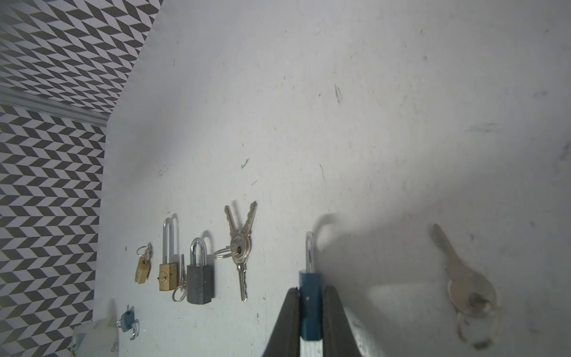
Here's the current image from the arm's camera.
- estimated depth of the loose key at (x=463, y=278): 6.9 cm
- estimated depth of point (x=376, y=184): 9.0 cm
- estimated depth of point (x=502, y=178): 6.5 cm
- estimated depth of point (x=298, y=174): 12.0 cm
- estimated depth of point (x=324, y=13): 11.7 cm
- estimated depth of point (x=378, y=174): 9.0 cm
